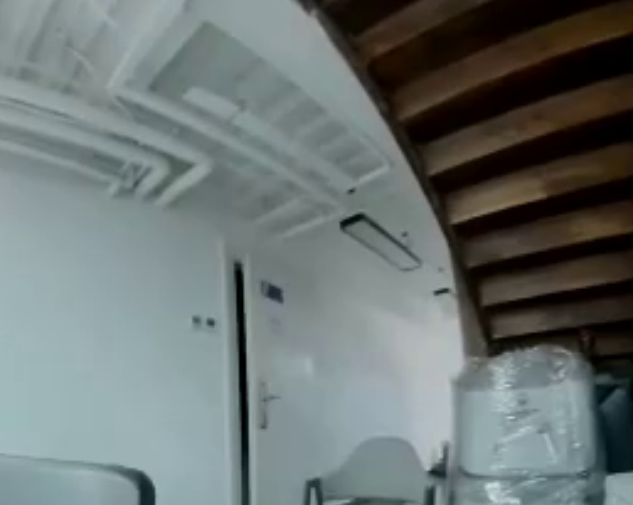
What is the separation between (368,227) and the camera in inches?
115.45

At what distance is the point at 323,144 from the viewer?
101.51 inches

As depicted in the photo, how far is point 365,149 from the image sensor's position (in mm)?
2655

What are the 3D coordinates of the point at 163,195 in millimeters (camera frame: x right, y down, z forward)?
(-878, -376, 2175)

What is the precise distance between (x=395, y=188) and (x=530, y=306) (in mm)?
1265

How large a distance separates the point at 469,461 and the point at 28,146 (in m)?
2.37

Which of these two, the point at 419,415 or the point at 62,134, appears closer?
the point at 62,134

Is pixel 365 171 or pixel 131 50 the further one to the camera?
pixel 365 171

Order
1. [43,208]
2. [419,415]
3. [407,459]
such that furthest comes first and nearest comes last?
[419,415]
[43,208]
[407,459]

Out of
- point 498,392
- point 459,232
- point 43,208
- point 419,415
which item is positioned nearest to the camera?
point 498,392

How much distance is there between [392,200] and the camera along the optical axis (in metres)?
3.30

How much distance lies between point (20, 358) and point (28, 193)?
86.4 centimetres

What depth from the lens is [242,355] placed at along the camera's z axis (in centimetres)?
239.1

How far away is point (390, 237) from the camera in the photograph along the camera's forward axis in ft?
10.27

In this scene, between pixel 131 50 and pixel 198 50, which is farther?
pixel 198 50

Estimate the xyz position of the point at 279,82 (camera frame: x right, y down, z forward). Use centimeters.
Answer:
(-15.9, -91.5, 208.0)

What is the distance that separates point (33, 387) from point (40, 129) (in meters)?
1.23

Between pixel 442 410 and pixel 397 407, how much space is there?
1.32 m

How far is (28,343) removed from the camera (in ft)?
4.35

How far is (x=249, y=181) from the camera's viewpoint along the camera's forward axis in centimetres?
267.8

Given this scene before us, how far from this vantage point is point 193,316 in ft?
7.09

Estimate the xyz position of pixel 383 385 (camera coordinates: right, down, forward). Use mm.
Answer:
(723, 1298, 3736)

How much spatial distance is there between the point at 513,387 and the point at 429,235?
2.77 m
